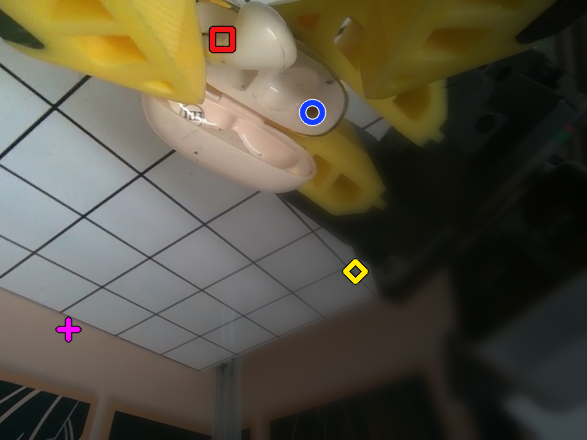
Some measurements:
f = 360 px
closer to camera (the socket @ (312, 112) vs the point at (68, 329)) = the socket @ (312, 112)
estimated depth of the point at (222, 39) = 86 millimeters
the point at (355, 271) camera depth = 558 millimeters
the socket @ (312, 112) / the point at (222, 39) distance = 33 millimeters
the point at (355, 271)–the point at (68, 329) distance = 451 millimeters
